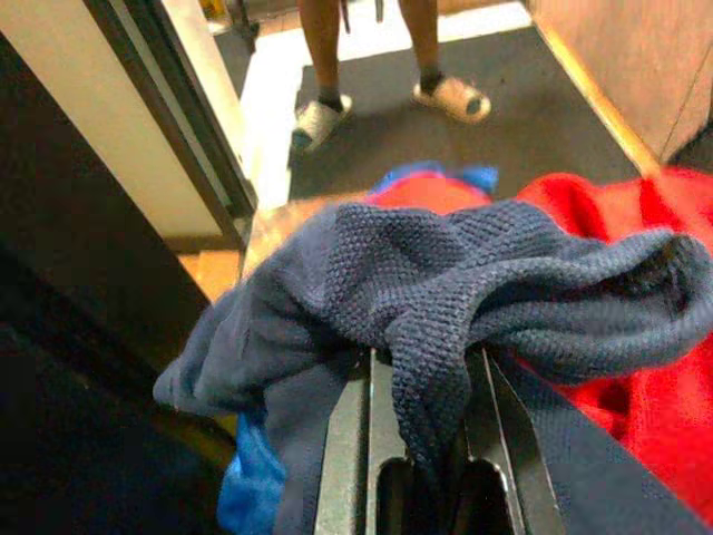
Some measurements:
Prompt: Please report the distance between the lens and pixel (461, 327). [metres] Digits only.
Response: 0.07

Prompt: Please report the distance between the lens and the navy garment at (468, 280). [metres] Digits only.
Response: 0.08

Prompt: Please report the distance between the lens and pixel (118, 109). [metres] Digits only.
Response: 0.80

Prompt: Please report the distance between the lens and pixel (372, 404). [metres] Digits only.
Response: 0.07

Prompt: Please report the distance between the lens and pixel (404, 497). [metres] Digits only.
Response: 0.07

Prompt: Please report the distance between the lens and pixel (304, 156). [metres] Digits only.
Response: 1.21

